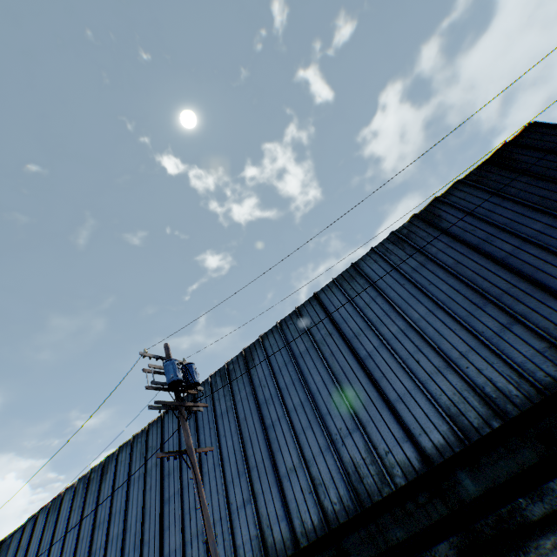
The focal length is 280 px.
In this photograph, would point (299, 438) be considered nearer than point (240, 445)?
Yes

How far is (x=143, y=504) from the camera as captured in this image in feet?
50.6

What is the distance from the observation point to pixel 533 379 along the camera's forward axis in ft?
29.9

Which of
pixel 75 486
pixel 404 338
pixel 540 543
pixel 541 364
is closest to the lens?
pixel 540 543

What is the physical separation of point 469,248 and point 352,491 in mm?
11306

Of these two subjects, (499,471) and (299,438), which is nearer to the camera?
(499,471)

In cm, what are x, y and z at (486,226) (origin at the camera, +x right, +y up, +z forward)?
(964, 239, 1288)

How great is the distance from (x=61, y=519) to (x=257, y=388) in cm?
1721

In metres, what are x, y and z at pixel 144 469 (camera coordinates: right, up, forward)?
(-8.09, -11.49, 16.75)

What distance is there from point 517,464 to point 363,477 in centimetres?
484

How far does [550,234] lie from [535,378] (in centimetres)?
598

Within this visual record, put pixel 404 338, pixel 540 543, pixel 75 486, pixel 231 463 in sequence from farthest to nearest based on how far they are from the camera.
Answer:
pixel 75 486 → pixel 231 463 → pixel 404 338 → pixel 540 543

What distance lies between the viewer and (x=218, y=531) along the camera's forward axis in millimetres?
12328

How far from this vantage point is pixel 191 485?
1441cm

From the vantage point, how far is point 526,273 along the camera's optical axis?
35.8 feet

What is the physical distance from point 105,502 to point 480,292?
2389cm

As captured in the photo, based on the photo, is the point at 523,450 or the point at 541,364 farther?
the point at 541,364

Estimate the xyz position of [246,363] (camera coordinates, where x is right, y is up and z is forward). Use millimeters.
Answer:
(-1918, -5123, 16812)

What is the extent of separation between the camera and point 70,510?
61.1 feet

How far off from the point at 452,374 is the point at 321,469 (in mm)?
6377

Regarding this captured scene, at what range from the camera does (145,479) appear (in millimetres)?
16406

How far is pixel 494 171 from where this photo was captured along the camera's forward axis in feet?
46.7

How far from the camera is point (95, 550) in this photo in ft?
51.4
